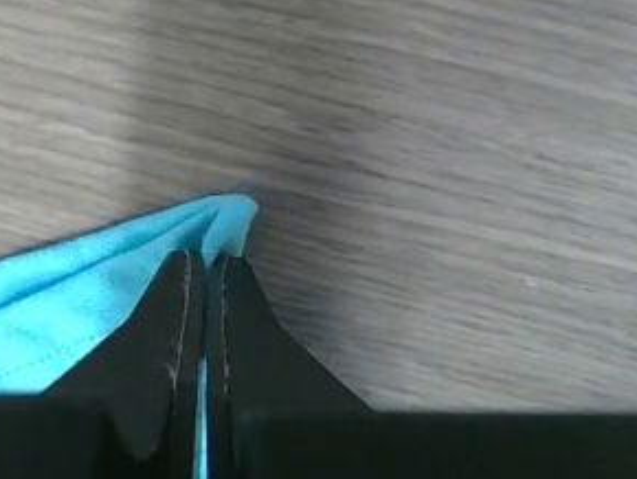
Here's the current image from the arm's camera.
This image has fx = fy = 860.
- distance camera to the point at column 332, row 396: 3.4 inches
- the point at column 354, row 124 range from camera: 5.5 inches
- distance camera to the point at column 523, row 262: 5.9 inches
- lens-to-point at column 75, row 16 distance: 5.3 inches
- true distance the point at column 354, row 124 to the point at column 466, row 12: 1.0 inches
